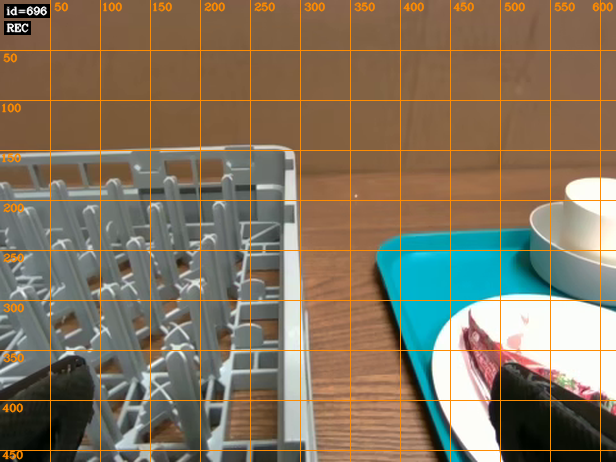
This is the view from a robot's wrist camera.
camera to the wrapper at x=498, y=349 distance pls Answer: about 0.285m
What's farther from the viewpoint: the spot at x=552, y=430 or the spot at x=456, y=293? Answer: the spot at x=456, y=293
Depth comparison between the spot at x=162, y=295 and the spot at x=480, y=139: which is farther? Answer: the spot at x=480, y=139
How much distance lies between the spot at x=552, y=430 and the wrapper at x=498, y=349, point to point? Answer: about 0.230m
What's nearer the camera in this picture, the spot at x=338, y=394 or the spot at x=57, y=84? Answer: the spot at x=338, y=394
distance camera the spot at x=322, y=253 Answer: about 0.441m
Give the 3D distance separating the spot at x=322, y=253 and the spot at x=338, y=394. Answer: about 0.178m
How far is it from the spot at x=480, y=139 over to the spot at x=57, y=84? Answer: about 0.591m
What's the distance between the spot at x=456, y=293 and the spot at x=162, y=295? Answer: about 0.261m
